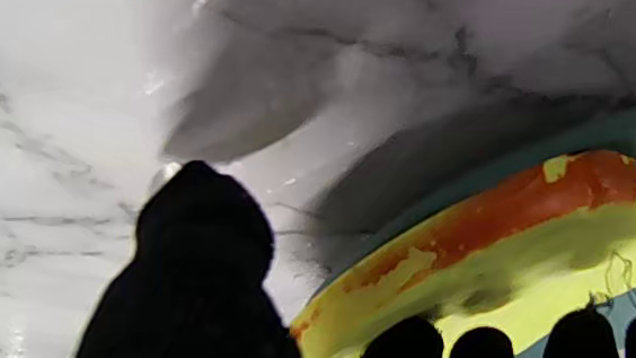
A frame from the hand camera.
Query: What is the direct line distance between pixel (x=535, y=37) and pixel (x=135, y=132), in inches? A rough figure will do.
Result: 3in
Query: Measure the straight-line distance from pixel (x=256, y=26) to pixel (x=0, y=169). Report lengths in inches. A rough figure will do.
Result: 2in
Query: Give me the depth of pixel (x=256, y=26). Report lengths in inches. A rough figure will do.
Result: 4in
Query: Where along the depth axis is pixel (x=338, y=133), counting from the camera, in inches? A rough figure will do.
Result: 5in
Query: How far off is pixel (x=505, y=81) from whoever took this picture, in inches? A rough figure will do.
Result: 5in
